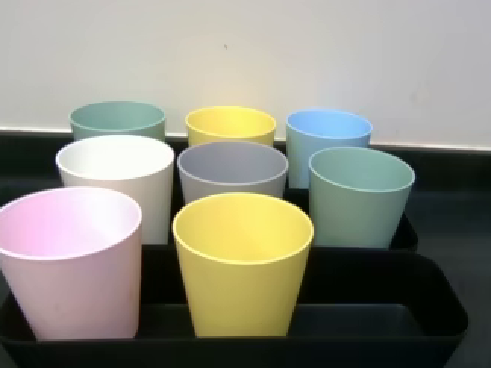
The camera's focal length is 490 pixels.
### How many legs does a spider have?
Eight legs

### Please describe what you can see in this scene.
Eight plain cups in pink, yellow, white, grey, green and blue are arranged in three rows. They sit in black trays on a dark surface. A pale wall is behind them.

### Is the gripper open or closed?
Can't tell; no gripper is visible.

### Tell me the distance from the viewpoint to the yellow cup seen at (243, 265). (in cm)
24.1

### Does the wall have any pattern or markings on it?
The wall is mostly plain, with a small dark speck near the top.

